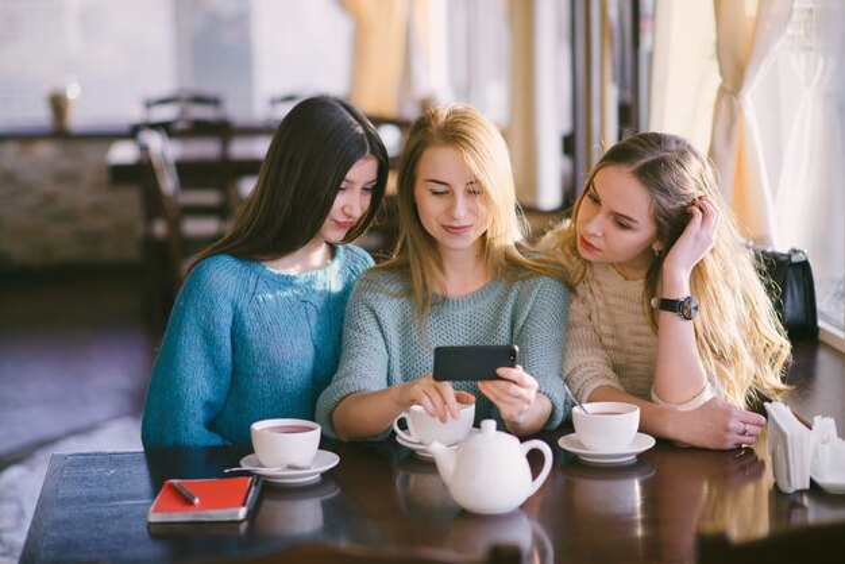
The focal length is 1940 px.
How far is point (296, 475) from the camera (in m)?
2.884
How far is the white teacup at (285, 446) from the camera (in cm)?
288.0
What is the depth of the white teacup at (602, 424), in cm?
293.4
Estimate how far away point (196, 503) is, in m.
2.778
